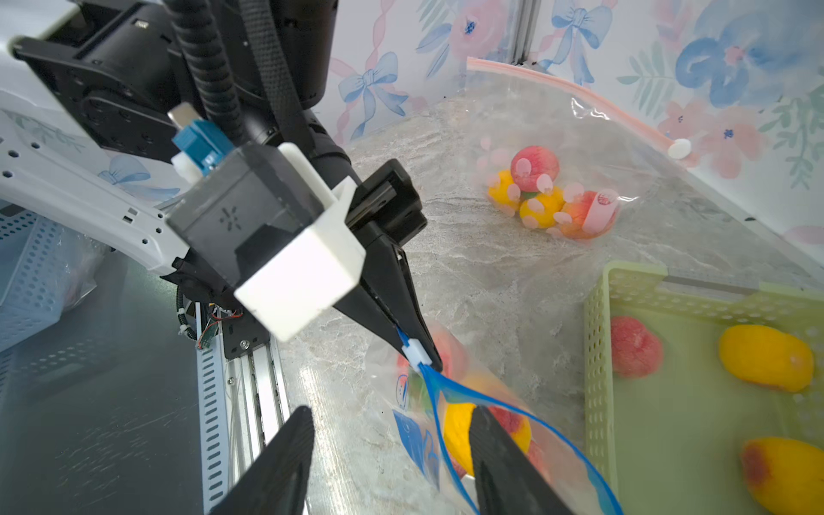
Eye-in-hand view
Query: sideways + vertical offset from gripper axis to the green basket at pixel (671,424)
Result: 12.6 in right; 8.8 in down
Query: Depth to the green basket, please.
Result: 13.2 in
